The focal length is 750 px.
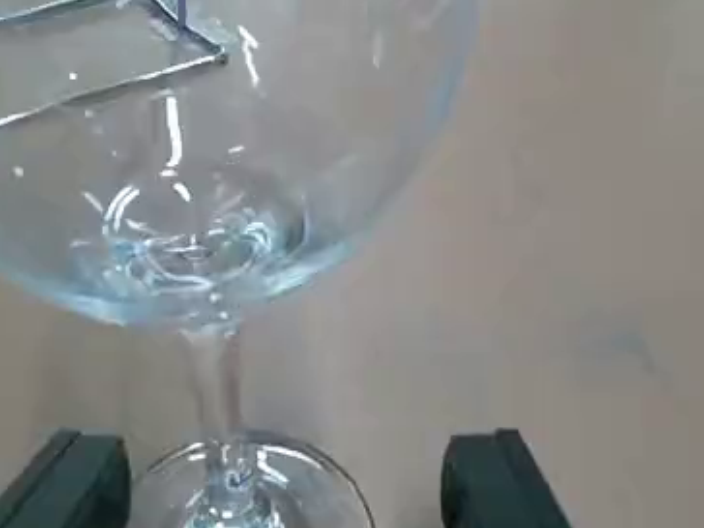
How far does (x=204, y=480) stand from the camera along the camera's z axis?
0.649ft

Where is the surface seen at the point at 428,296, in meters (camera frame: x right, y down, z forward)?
(0.026, 0.011, 0.254)

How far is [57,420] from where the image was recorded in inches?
8.33

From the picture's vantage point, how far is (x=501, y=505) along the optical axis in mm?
116

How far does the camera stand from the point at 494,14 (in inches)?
17.01

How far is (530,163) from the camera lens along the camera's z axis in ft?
1.033

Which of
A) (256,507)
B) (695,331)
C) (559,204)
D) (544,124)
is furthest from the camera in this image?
(544,124)

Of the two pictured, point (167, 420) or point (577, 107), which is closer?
point (167, 420)

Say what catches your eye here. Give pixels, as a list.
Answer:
- clear goblet (161, 39)

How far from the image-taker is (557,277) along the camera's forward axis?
262mm

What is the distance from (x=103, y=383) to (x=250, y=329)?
47 mm

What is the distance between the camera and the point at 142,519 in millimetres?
190

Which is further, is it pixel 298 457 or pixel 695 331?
pixel 695 331

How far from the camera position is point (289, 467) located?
203 millimetres

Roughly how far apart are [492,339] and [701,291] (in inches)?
3.12

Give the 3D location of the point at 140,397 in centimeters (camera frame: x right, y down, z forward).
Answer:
(-6.2, 3.9, 21.9)

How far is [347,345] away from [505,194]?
0.336 feet

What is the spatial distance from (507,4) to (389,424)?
1.034 ft
